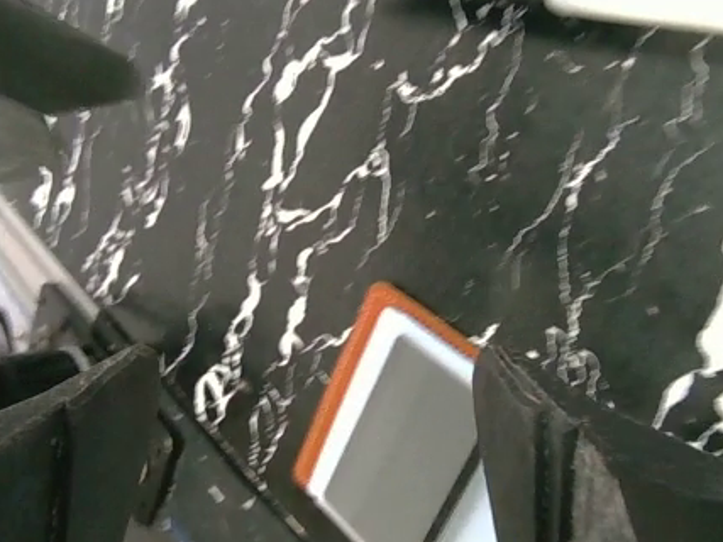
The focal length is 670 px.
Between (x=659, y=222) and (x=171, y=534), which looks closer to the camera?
(x=659, y=222)

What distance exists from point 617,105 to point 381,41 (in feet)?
0.355

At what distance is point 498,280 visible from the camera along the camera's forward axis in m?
0.244

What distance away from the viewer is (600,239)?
0.219 m

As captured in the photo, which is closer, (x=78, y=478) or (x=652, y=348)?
(x=78, y=478)

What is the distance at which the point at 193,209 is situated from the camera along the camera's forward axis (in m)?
0.371

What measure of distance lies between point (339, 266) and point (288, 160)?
0.202 ft

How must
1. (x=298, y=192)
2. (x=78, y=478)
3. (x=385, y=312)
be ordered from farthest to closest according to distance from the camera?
1. (x=298, y=192)
2. (x=385, y=312)
3. (x=78, y=478)

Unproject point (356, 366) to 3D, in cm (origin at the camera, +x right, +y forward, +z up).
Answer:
(-0.2, 27.9, -4.0)

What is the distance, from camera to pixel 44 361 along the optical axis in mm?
401

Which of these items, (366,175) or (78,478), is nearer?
(78,478)

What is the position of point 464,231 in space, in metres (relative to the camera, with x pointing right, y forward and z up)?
(0.039, 0.253, 0.015)

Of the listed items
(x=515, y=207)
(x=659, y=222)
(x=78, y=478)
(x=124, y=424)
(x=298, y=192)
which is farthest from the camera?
(x=298, y=192)

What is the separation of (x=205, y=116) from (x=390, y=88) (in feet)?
0.427

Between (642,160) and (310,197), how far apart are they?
0.489ft

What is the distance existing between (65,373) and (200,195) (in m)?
0.143

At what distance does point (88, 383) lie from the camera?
0.112m

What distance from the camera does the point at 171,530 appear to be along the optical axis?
381 mm

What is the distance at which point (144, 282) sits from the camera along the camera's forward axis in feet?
1.326

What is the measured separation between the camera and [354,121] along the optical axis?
0.291m

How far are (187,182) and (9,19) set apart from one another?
149 millimetres

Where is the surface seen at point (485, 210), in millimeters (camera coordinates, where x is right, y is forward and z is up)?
(46, 248, 22)

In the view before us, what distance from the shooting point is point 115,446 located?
0.388 feet
